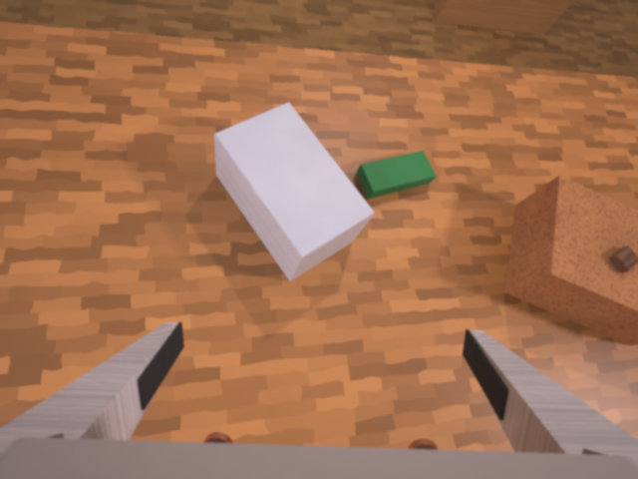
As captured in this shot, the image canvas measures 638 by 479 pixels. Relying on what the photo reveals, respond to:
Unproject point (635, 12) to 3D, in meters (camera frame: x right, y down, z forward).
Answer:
(1.675, -1.200, 2.076)

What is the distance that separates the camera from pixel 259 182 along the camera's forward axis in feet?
1.048

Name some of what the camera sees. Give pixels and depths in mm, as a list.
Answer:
- box (289,189): 323 mm
- block (395,174): 414 mm

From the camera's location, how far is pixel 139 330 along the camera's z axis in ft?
1.056

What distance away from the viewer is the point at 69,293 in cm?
32.1

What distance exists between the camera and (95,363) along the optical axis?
0.307 metres

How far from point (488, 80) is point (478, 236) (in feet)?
0.780

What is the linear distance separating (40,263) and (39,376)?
9.1 cm

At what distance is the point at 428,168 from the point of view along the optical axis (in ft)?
1.399

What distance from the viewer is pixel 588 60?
1.830 meters

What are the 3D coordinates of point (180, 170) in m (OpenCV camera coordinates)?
(-0.135, -0.068, 0.384)

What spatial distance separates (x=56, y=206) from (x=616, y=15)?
268.7cm

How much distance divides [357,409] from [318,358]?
0.053 meters

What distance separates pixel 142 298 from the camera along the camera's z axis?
332 millimetres

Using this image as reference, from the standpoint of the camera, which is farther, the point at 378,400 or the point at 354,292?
the point at 354,292

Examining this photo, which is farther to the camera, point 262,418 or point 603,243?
point 603,243

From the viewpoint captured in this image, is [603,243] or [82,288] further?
[603,243]

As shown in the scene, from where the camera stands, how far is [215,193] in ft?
1.254
